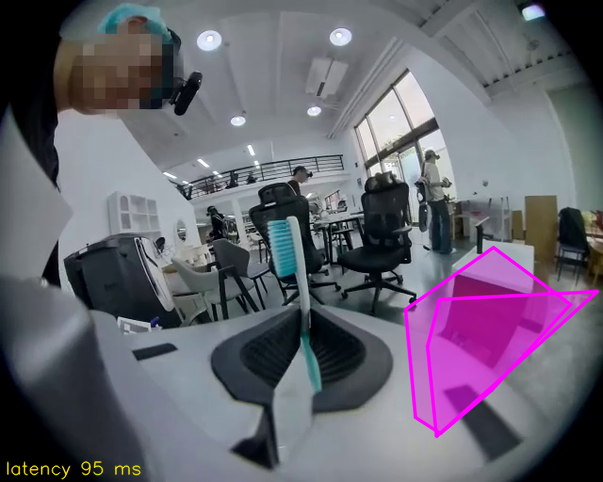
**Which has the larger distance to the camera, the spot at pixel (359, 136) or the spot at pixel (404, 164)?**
The spot at pixel (359, 136)

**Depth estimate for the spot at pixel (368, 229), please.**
1.39 m

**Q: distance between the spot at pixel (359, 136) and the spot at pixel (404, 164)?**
2.52 m

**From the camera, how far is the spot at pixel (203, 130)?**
4.17 m

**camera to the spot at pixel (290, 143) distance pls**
5.67 m

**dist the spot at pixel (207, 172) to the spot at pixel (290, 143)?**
3.94 m

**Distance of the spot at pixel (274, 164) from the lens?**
5.74 m

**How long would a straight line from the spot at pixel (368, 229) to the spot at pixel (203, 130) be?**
6.97 m

